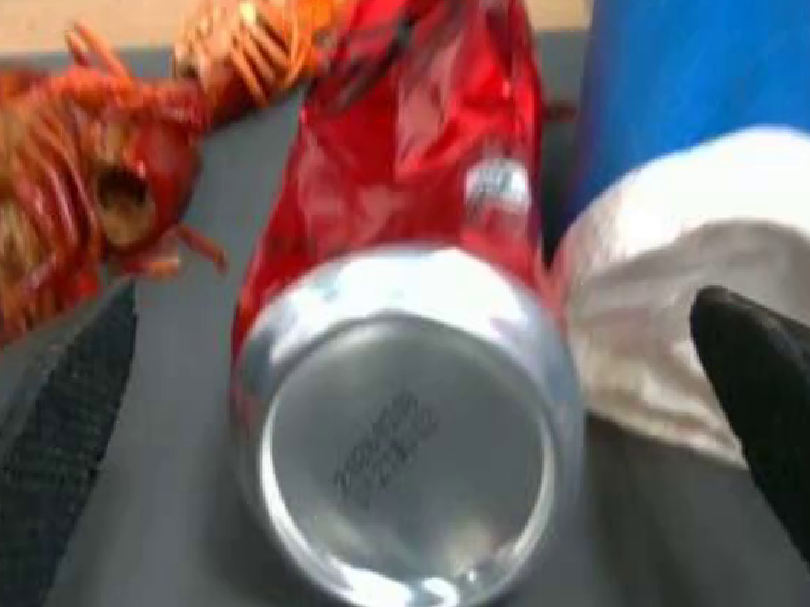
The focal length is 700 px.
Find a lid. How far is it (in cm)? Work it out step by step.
Pixel: (407, 401)
Endpoints: (242, 456), (583, 409)
Apparent span = √((583 − 242)² + (456 − 409)²) = 344 px
True span ≈ 5.4 cm
Depth = focal length × true span ÷ apparent span = 700 × 5.4 ÷ 344 = 11.0 cm
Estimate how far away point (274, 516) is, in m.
0.119
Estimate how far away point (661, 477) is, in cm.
14.2
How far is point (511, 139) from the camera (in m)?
0.150
